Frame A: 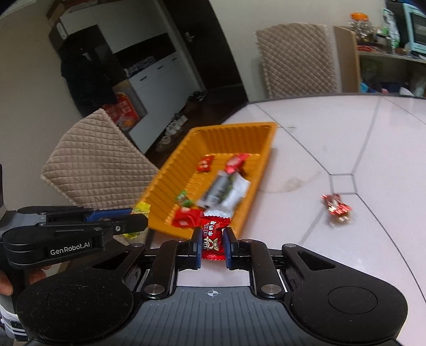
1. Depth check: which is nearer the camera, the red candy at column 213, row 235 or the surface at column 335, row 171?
The red candy at column 213, row 235.
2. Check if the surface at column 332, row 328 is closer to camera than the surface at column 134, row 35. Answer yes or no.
Yes.
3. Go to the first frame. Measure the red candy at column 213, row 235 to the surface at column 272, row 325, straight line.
9.9 cm.
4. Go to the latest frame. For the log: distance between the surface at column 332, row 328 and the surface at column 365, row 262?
25.0 cm.
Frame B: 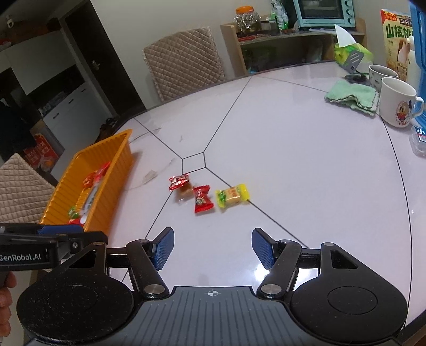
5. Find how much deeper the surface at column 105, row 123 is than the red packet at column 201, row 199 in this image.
242.9 cm.
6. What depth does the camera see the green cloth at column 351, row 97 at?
31.9 cm.
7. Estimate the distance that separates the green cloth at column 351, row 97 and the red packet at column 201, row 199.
37.7 cm.
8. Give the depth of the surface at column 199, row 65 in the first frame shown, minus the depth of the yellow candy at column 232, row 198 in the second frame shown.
249.3 cm.
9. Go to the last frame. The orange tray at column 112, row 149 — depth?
43.8 cm.
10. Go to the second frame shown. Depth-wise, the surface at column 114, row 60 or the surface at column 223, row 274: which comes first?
The surface at column 223, row 274.
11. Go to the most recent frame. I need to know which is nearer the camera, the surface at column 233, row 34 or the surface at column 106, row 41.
The surface at column 233, row 34.
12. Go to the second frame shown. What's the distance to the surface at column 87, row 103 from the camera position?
230.2 cm.
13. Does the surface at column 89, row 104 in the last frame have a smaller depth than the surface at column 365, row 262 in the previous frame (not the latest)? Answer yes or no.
No.
